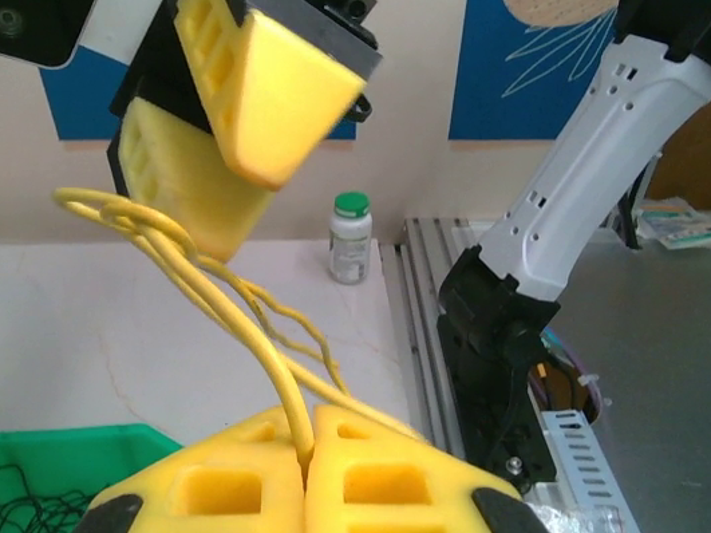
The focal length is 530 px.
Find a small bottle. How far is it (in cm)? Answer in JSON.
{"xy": [352, 217], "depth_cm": 60.6}
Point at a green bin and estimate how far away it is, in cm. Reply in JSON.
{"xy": [87, 461], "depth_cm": 40.7}
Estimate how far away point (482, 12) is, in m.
0.613
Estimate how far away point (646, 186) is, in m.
0.701
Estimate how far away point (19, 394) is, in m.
0.527
